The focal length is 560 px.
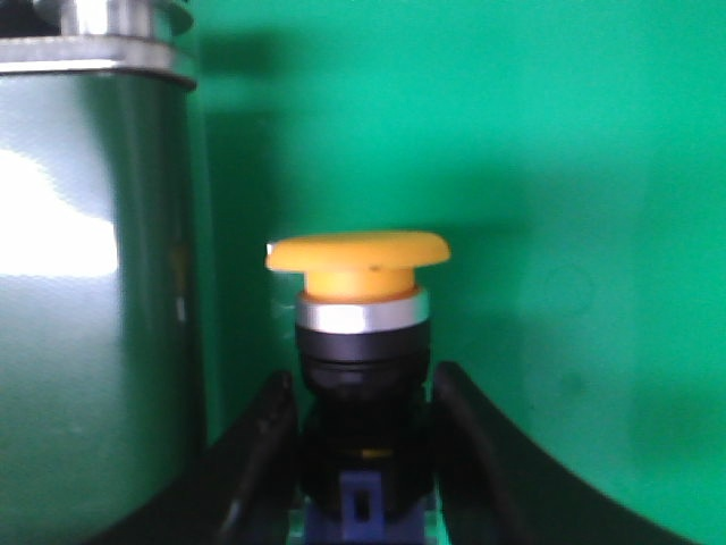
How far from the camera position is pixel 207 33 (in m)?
0.161

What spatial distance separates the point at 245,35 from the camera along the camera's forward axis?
162 millimetres

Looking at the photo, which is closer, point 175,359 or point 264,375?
point 175,359

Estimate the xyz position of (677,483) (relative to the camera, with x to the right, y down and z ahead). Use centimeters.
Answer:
(10.1, 7.1, 17.8)

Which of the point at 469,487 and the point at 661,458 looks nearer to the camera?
the point at 469,487

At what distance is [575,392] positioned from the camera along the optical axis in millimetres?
173

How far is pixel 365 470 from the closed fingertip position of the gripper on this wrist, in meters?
0.025

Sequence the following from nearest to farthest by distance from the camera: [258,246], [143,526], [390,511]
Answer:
1. [143,526]
2. [390,511]
3. [258,246]

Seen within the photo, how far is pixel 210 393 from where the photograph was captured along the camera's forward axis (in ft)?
0.541

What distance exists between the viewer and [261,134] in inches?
6.46

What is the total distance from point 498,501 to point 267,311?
10.8cm

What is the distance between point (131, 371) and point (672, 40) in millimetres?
177

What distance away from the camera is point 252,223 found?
165 mm

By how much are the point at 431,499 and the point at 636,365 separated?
0.108m

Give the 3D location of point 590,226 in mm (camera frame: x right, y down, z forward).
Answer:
(71, -10, 172)

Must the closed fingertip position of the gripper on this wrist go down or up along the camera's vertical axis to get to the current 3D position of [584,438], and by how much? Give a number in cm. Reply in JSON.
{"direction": "down", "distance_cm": 2.3}

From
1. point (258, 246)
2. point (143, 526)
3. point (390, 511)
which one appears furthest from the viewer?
point (258, 246)

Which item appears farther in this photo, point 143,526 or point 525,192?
point 525,192

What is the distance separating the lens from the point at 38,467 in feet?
0.321

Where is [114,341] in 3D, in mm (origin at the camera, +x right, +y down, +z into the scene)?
(-43, 14, 98)

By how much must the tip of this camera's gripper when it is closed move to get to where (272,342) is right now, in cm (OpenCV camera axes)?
(-2.9, -0.7, 5.1)

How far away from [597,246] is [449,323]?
0.051m

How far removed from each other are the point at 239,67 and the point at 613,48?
0.112m

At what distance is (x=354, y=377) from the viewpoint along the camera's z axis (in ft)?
0.312

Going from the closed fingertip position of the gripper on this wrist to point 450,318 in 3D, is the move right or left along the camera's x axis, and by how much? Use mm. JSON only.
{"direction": "right", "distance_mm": 25}

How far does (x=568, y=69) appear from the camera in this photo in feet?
0.559
